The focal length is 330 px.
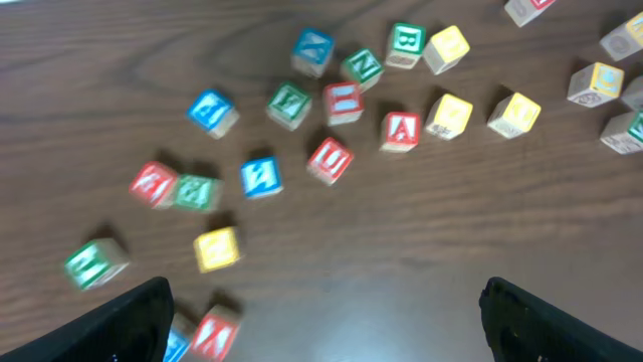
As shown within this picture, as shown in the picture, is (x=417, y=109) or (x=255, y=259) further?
(x=417, y=109)

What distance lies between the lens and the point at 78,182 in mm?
314

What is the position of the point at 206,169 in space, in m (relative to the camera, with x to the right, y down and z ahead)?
(-0.116, -0.012, 0.322)

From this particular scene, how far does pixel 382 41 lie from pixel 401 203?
0.173 meters

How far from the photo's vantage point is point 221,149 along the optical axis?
12.79 inches

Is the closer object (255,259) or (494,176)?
(255,259)

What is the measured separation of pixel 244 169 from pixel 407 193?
0.161 metres

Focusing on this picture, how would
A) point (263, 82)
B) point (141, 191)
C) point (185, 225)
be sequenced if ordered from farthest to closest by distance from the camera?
point (263, 82) → point (185, 225) → point (141, 191)

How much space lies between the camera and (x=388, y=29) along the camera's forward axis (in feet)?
1.143

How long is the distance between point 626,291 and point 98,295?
51.9 centimetres

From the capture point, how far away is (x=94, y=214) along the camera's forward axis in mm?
312

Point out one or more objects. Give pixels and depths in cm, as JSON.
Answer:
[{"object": "blue-lettered block", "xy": [262, 175], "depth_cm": 29.3}, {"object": "yellow cube", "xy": [449, 113], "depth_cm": 30.8}, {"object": "red block", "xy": [331, 159], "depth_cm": 29.8}]

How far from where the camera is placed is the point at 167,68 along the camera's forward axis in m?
0.332

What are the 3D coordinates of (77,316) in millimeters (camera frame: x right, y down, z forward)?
(-229, 125, 300)

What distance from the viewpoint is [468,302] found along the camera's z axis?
12.57 inches

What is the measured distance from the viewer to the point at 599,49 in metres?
0.358

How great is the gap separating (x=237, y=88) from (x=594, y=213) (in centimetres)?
39.1

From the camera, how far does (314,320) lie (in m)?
0.310
